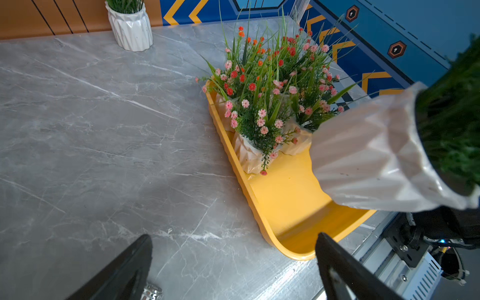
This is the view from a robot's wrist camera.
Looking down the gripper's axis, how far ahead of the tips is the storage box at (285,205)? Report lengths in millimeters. Around 186 mm.
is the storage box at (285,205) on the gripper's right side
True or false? True.
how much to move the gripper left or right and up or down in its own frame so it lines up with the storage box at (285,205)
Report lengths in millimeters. 100 mm right, 159 mm down.
